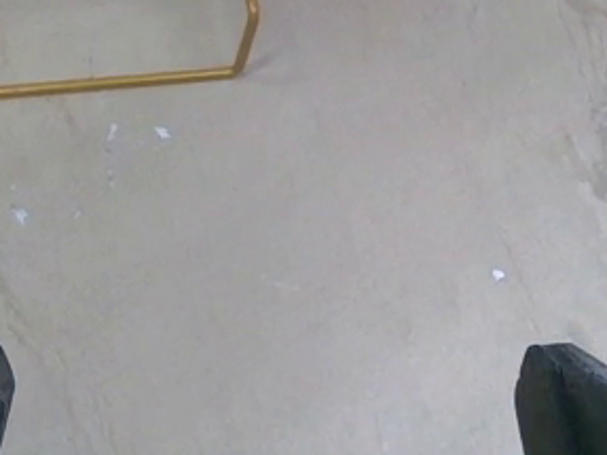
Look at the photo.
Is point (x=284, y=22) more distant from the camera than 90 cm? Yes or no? No
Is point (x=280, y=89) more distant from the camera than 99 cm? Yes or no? No
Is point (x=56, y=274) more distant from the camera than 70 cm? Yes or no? No
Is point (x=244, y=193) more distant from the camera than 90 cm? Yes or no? No
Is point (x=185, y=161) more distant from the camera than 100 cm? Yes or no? No
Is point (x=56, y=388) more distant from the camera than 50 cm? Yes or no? No
